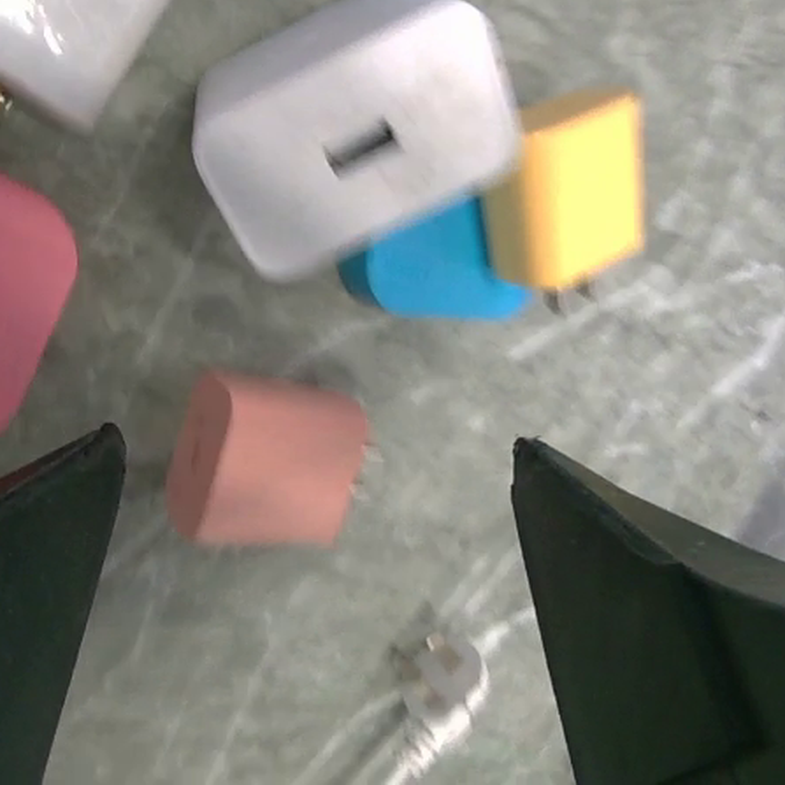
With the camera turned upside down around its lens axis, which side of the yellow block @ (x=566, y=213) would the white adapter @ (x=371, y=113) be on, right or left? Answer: right
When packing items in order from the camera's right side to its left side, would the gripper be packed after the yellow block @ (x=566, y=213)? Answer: yes
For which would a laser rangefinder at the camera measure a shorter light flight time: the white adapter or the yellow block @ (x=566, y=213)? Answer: the white adapter
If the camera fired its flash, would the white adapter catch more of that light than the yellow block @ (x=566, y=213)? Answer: yes
